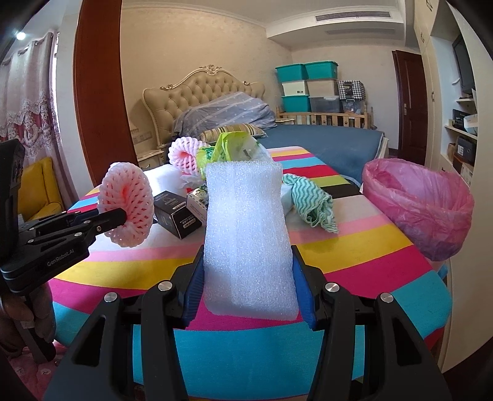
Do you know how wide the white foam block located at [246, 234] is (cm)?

6 centimeters

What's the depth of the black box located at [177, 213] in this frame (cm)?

22 centimeters

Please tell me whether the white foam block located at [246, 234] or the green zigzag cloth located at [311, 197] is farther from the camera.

the green zigzag cloth

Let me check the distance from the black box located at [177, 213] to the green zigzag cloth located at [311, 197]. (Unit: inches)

6 inches

